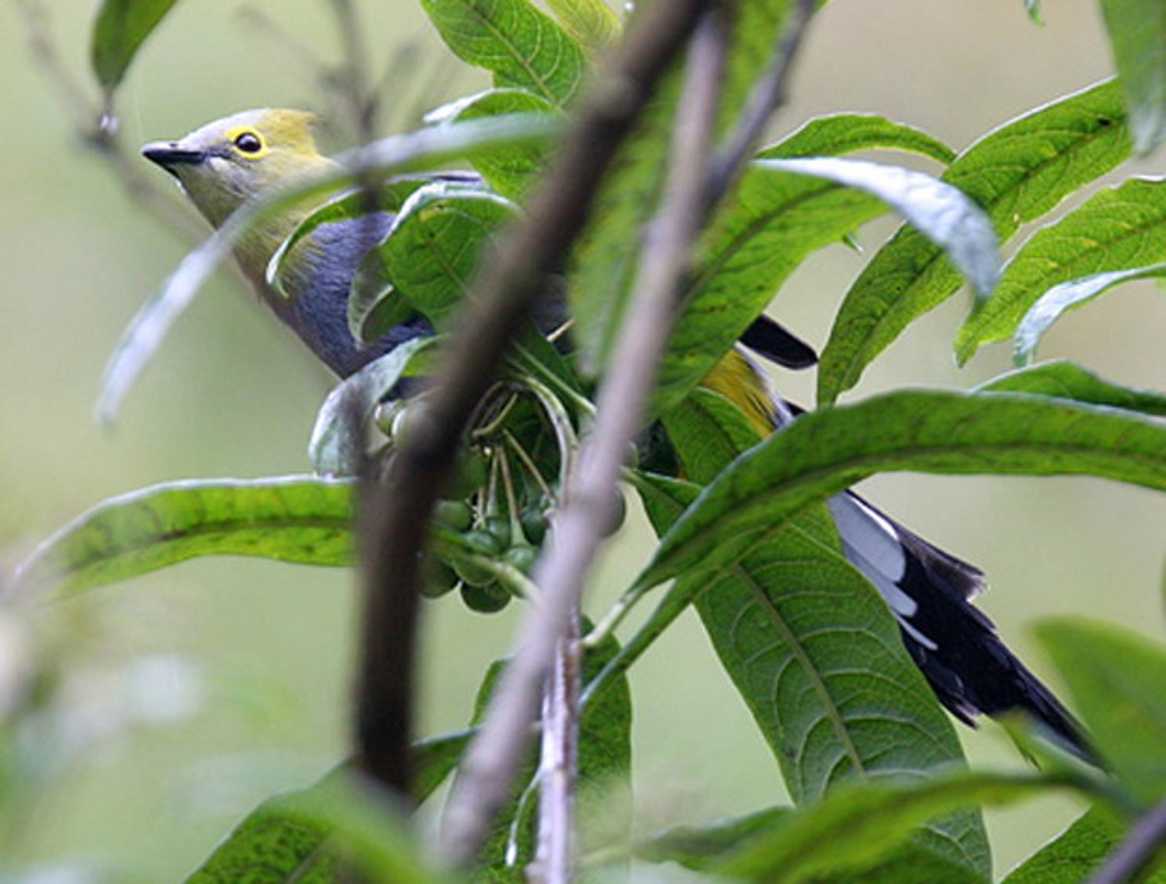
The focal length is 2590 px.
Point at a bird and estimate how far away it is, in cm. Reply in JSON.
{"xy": [740, 378], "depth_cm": 59.4}
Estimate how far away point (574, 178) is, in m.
0.291
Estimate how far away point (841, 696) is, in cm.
43.5
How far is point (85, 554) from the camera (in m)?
0.382
